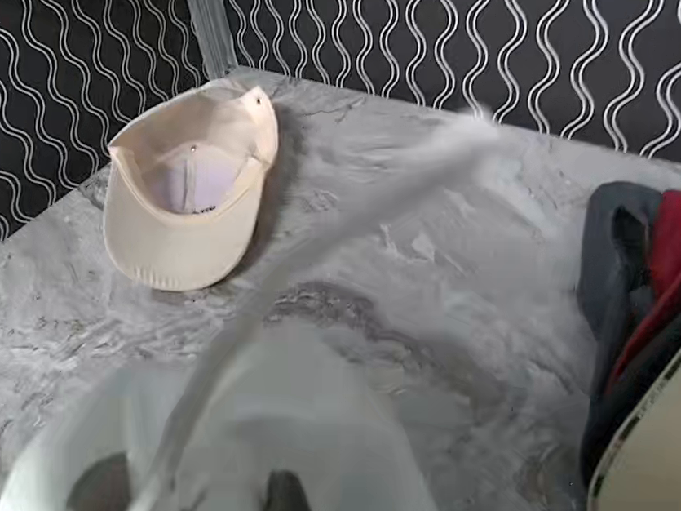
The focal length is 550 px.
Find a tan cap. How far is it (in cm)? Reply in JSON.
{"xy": [192, 155], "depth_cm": 75.6}
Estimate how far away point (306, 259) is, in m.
0.59
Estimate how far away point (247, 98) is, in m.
0.74
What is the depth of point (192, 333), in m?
0.55
